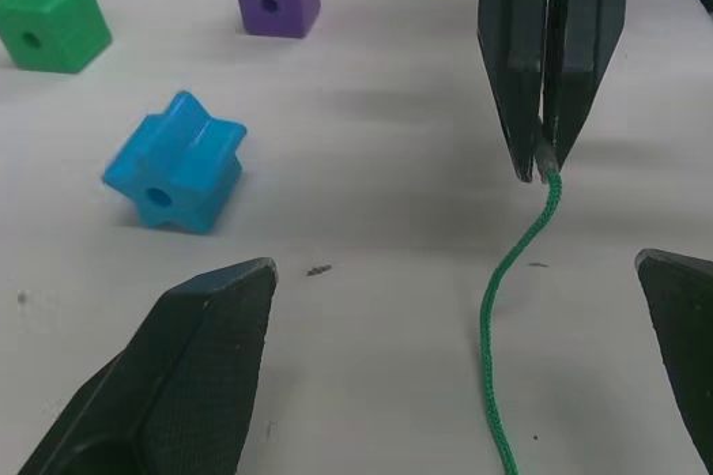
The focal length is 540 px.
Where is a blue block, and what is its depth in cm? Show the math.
Location: (174, 169)
Edge pixels: (144, 222), (209, 115)
Size in the image = sqrt((209 - 144)**2 + (222 - 115)**2) = 125 px
Physical size ~ 3.5 cm
Depth = focal length * physical size / size in the image = 540 * 3.5 / 125 = 15.1 cm
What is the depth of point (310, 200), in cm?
16.2
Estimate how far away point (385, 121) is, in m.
0.188
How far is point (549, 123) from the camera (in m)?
0.128
